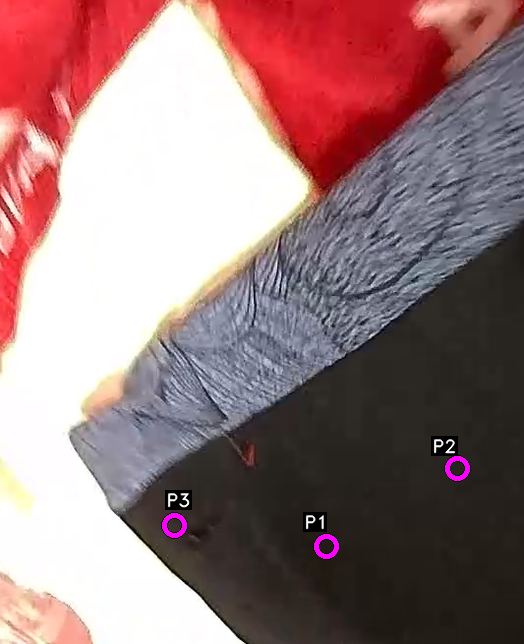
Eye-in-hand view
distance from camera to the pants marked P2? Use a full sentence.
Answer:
From the viewpoint of this photo, the pants marked P2 is 200 mm away.
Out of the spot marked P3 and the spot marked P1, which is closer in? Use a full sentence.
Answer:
For the spot marked P3 versus the spot marked P1, closer to the camera is the spot marked P1.
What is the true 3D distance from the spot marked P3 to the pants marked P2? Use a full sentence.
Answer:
distance from the spot marked P3 to the pants marked P2 is roughly 179 mm
